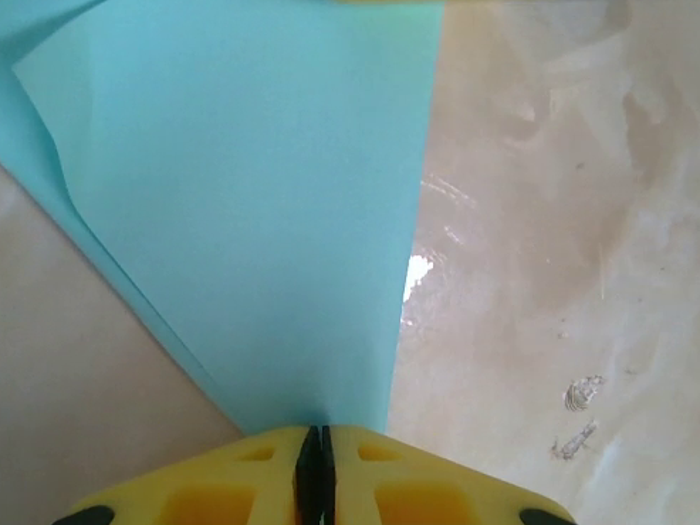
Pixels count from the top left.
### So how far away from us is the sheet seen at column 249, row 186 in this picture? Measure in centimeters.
~8.5cm

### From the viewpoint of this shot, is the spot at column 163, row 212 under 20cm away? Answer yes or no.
Yes

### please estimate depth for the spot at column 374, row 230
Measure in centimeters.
~9.5cm

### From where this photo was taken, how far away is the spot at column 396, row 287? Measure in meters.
~0.098m

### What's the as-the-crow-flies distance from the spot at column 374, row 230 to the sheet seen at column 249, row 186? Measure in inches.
~0.9in

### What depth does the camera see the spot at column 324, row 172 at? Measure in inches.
~3.5in

